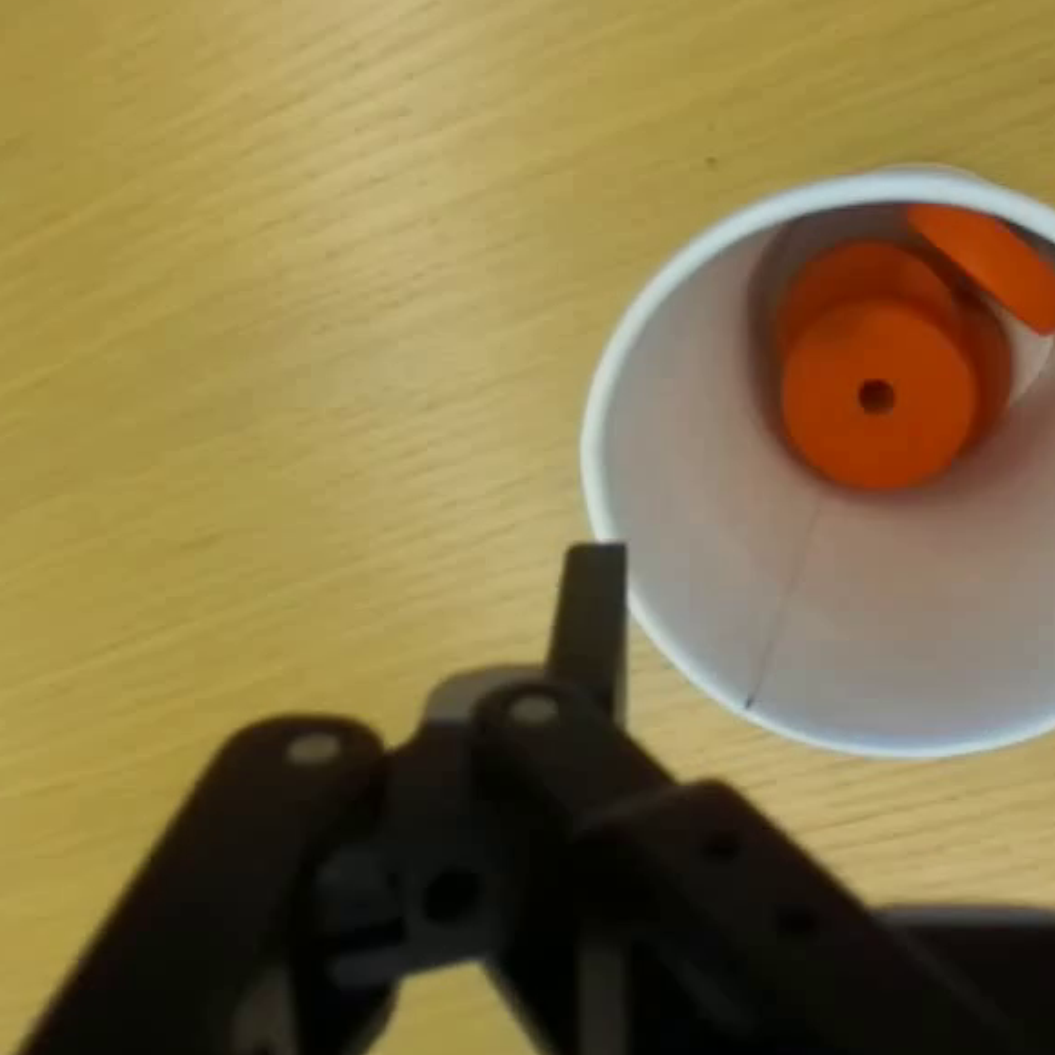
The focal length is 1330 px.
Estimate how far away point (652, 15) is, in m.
0.279
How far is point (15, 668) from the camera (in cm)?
37.4
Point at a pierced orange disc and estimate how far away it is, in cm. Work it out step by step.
Location: (866, 270)
Opposite edges: (778, 304), (942, 277)
Apparent span = √((942 - 778)² + (304 - 277)²) = 166 px
Physical span ≈ 3.2 cm
Distance = focal length · physical span / apparent span = 1330 · 3.2 / 166 = 25.6 cm
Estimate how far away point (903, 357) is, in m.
0.259
